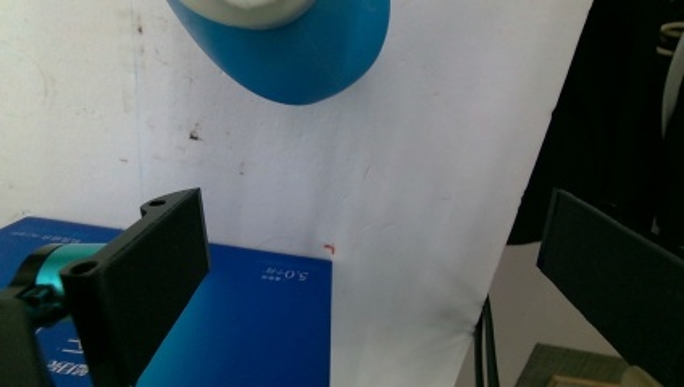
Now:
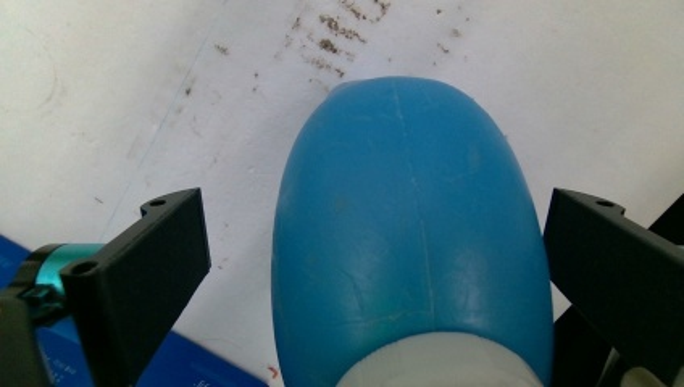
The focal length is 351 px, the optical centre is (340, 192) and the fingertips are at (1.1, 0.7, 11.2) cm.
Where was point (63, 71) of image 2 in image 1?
[44, 63]
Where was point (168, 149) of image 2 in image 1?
[151, 88]
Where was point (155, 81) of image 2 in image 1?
[111, 34]
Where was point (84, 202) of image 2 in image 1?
[115, 167]
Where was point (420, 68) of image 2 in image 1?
out of view
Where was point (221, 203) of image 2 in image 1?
[215, 115]
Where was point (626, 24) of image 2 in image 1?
out of view
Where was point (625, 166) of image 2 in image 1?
out of view
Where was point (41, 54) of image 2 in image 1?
[21, 57]
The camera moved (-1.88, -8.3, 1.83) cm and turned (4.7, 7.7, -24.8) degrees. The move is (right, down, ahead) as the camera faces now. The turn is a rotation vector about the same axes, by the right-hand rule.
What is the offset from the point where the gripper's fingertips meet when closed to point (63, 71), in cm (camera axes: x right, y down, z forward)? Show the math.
Match in image 1: (44, 63)
Lens distortion: small
Without the rotation = (44, 63) rotated by (-4.7, -7.7, 24.8) degrees = (56, -48)
Shift in y = -48 - 71 = -119 px
Pixels from centre = -48 - 192 = -240 px
Depth = (focal length · move down - pixels from centre · move ahead) / shift = (351 · (-8.3) - (-240) · 1.83) / (-119) = (-2913.3 - (-439.2)) / (-119) = -2474.1 / (-119) = 20.8 cm
Right of the camera ≈ -16.6 cm
Down from the camera ≈ -7.3 cm
From the fingertips = (right, down, depth) - fingertips = (-16.6, -7.3, 20.8) - (1.1, 0.7, 11.2) = (-17.7, -8.0, 9.6) cm
Between the fingers? no
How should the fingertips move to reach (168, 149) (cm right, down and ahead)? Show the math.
Match in image 1: (151, 88)
Lens distortion: small
Without the rotation = (151, 88) rotated by (-4.7, -7.7, 24.8) degrees = (154, 29)
Shift in y = 29 - 149 = -120 px
Pixels from centre = 29 - 192 = -163 px
Depth = (focal length · move down - pixels from centre · move ahead) / shift = (351 · (-8.3) - (-163) · 1.83) / (-120) = (-2913.3 - (-298.29)) / (-120) = -2615.01 / (-120) = 21.8 cm
Right of the camera = (x - centre x) · depth / focal length = (168 - 340) · 21.8 / 351 = -10.7 cm
Down from the camera = (y - centre y) · depth / focal length = (149 - 192) · 21.8 / 351 = -2.7 cm
From the fingertips = (right, down, depth) - fingertips = (-10.7, -2.7, 21.8) - (1.1, 0.7, 11.2) = (-11.8, -3.4, 10.6) cm
Between the fingers? no
